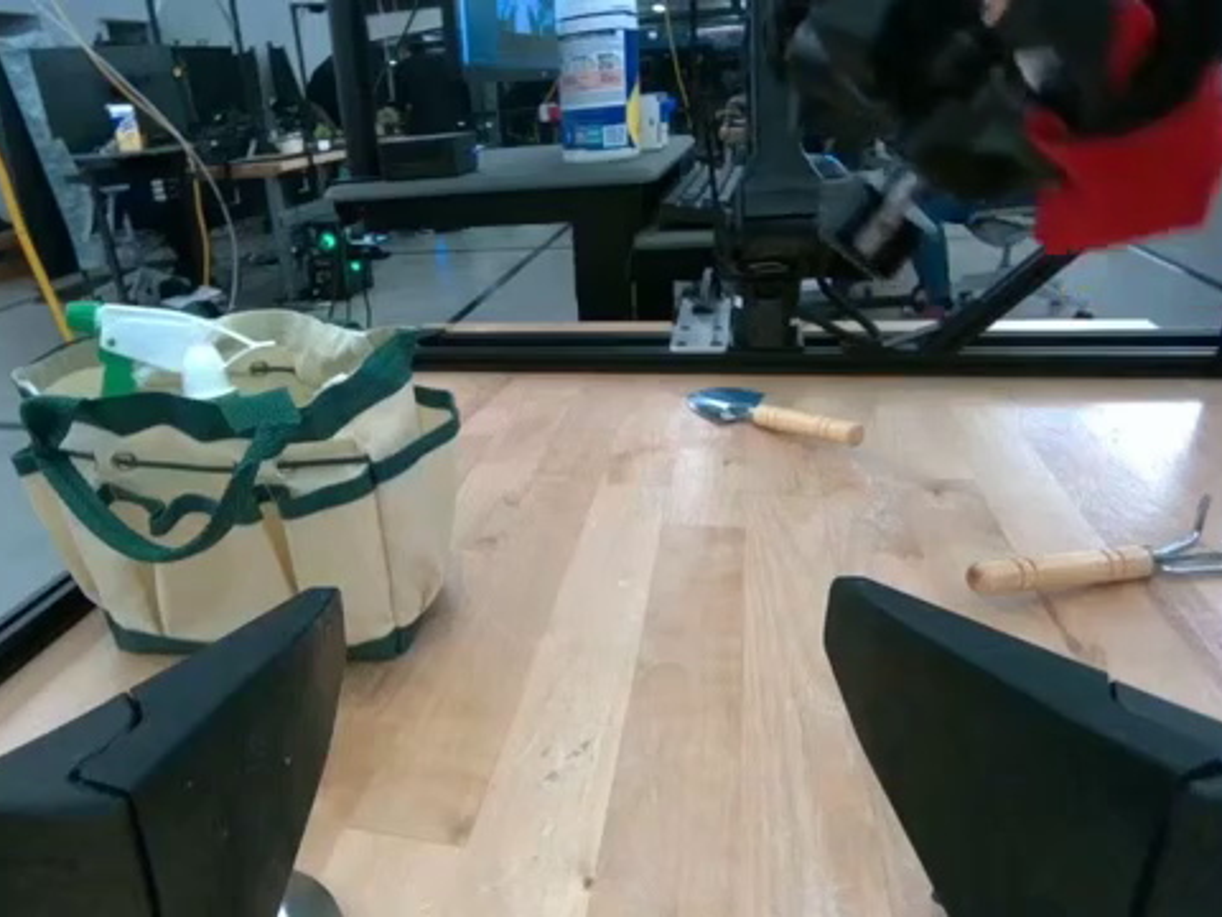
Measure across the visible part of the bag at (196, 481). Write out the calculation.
True span ≈ 18.7 cm
Opposite edges: (21, 477), (454, 487)
Span in the image = √((454 − 21)² + (487 − 477)²) = 433 px
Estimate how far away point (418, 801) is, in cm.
31.3
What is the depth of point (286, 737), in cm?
8.6
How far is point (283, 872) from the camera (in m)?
0.087
